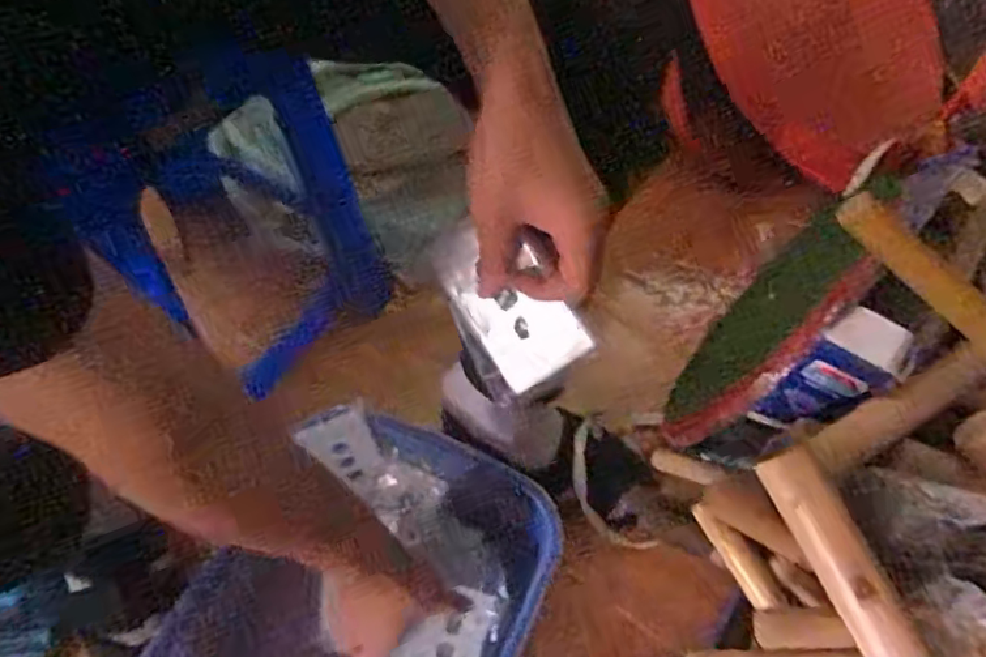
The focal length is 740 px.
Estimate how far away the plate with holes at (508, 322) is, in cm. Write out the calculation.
Edge pixels: (439, 241), (565, 374)
Physical size ≈ 12.5 cm
Apparent size = √((565 − 439)² + (374 − 241)²) = 183 px
Distance = focal length × physical size / apparent size = 740 × 12.5 / 183 = 50.5 cm
